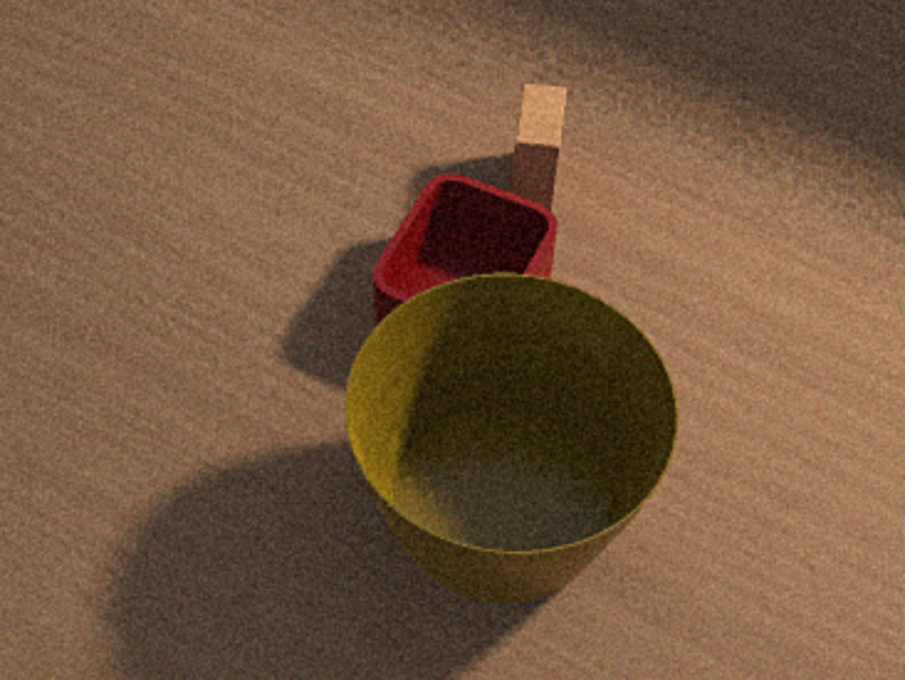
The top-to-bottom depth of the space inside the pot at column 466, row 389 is 11 cm.
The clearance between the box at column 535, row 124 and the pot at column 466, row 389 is 16 cm.
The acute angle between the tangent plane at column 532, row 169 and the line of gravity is 0°.
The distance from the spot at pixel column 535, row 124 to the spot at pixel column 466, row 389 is 20 cm.
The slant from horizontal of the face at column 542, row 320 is 77°.
